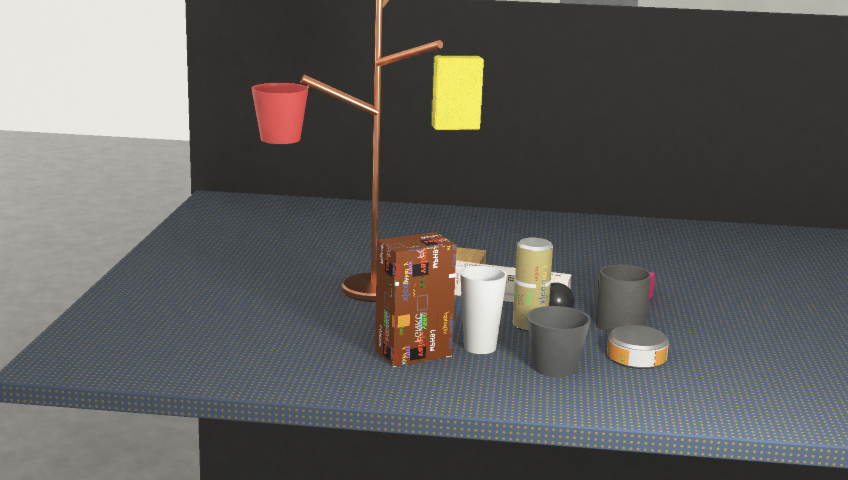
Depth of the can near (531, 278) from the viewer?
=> 1.74 m.
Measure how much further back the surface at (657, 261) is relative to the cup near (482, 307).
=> 0.44 m.
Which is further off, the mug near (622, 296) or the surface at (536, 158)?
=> The surface at (536, 158).
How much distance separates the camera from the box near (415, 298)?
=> 1.62 m.
